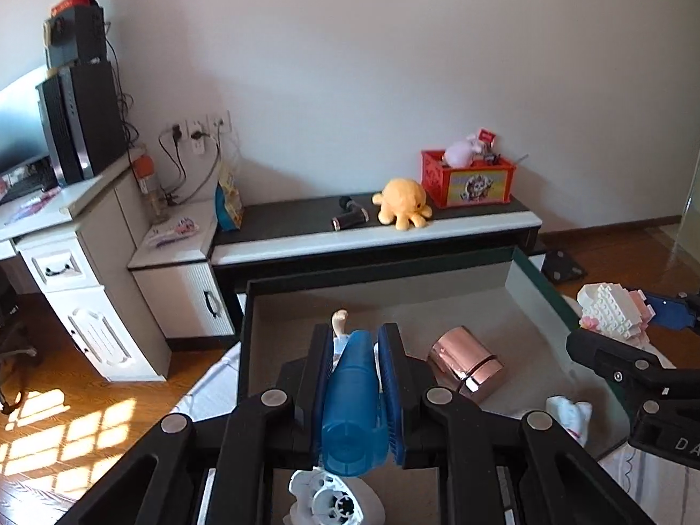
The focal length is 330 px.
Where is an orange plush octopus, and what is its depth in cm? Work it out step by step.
Pixel: (405, 204)
Endpoints: (392, 178), (409, 228)
Size in pixels = √((409 − 392)² + (228 − 178)²) = 53 px
True size ≈ 17.7 cm
Distance from the camera = focal length × true size / size in pixels = 330 × 17.7 / 53 = 110.2 cm
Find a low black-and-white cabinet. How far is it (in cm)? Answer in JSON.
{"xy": [375, 228], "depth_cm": 108.1}
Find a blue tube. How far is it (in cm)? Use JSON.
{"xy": [354, 411], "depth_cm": 7.4}
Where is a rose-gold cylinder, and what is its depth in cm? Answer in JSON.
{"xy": [467, 365], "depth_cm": 22.2}
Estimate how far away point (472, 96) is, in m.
1.182
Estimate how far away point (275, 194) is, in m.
1.274
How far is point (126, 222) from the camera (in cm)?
91.5
